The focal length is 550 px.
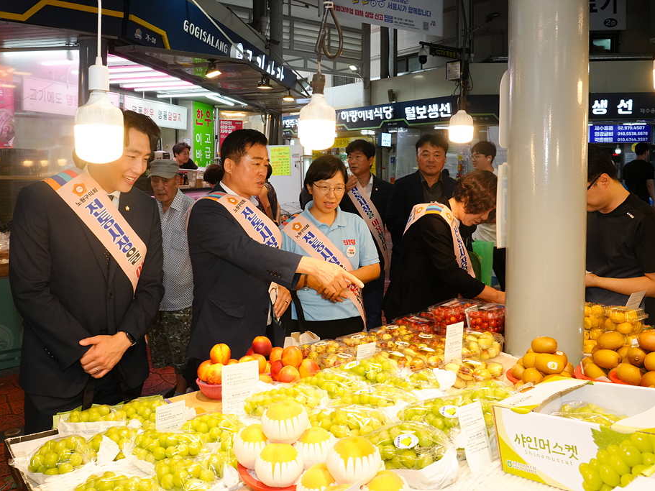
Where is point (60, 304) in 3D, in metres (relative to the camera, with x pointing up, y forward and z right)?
(-0.23, 2.18, -1.06)

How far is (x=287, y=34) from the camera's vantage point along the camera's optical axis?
636 inches

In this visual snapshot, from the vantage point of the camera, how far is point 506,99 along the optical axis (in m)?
2.49

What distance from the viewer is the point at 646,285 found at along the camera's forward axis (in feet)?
9.66

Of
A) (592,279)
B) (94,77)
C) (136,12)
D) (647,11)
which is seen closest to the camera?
(94,77)

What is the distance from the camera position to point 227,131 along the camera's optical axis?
10.3 meters

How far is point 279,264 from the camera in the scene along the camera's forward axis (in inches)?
97.9

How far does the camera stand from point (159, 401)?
186cm

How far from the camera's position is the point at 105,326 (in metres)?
2.32

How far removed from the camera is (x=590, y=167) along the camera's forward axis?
2.92 meters

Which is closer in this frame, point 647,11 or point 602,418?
point 602,418

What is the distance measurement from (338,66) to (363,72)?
3.98 metres

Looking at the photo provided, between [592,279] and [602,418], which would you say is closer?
[602,418]

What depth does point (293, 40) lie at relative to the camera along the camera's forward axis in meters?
15.3

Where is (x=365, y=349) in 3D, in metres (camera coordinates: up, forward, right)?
(-0.42, 2.23, 0.15)

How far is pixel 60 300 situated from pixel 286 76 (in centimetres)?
653

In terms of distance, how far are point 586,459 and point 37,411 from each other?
202 cm

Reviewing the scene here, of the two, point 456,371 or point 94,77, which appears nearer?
point 94,77

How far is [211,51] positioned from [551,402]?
5.40 meters

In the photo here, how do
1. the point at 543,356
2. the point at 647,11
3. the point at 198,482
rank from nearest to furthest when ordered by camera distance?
1. the point at 198,482
2. the point at 543,356
3. the point at 647,11

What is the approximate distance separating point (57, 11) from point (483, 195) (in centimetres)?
355

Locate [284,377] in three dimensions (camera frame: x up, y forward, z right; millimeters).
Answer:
(-503, 2095, -164)

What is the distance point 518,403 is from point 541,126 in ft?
4.15
